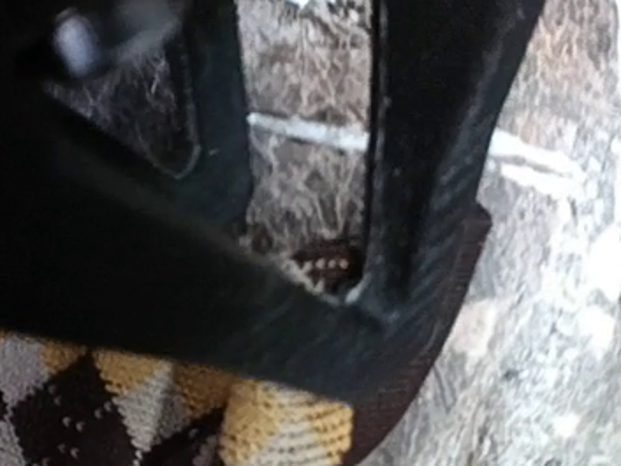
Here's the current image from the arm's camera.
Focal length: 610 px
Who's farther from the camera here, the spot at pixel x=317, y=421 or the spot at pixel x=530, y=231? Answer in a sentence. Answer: Measured from the camera, the farther of the spot at pixel x=317, y=421 and the spot at pixel x=530, y=231 is the spot at pixel x=530, y=231.
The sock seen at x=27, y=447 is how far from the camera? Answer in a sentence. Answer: The z-distance from the camera to the sock seen at x=27, y=447 is 10.3 cm.
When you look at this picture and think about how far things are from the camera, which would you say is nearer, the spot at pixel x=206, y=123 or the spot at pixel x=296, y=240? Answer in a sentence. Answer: Between the spot at pixel x=206, y=123 and the spot at pixel x=296, y=240, the one closer to the camera is the spot at pixel x=206, y=123.
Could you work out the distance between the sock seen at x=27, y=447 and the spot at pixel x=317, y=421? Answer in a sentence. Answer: The spot at pixel x=317, y=421 lies at a distance from the sock seen at x=27, y=447 of about 6.4 cm.
